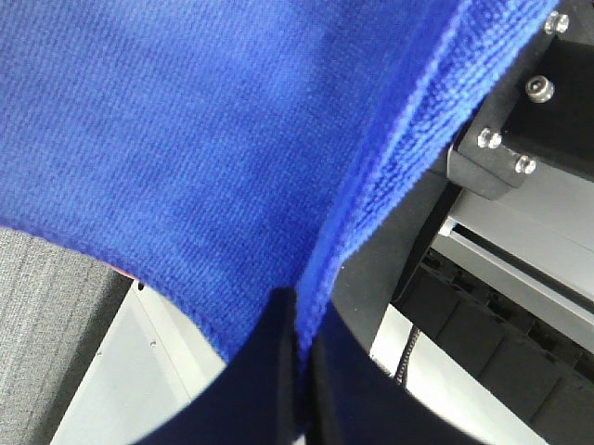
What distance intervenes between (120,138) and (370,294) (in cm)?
20.1

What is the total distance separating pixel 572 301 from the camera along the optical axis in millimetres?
280

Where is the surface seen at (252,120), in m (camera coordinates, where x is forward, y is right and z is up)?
(0.143, -0.013, 0.025)

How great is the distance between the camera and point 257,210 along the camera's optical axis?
0.458 ft

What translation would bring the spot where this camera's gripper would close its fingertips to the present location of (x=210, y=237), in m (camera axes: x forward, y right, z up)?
(0.019, -0.026, 0.021)

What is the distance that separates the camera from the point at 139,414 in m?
0.824

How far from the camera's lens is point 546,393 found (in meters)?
0.241

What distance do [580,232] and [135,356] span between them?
2.691 feet

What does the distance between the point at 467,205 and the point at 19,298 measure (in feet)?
3.028

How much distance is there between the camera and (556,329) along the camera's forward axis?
323mm

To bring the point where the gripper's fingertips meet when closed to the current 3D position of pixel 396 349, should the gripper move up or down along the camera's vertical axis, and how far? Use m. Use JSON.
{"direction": "down", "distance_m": 0.084}

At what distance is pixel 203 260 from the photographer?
13.8 cm

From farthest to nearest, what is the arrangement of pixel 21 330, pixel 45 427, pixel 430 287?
pixel 45 427 → pixel 21 330 → pixel 430 287

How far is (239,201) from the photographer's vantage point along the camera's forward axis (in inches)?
5.54

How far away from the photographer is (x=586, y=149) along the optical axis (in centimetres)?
16.6

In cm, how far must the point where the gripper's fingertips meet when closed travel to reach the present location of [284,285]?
1.4

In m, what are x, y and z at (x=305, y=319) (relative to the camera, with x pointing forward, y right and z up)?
(0.097, 0.002, -0.025)

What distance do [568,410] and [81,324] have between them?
1010mm

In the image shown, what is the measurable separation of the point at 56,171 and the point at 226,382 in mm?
92

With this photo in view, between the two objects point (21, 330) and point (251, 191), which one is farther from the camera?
point (21, 330)

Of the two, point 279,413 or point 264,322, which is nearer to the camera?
point 279,413

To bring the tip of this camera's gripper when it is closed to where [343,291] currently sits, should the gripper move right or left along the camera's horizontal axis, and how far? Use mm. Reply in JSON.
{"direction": "right", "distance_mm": 30}

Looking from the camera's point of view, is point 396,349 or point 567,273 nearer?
point 567,273

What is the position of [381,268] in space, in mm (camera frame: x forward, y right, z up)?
(297, 56, -43)

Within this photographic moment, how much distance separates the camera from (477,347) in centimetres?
27.4

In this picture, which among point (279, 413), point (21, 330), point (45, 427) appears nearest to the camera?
point (279, 413)

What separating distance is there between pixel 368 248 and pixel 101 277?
0.857 meters
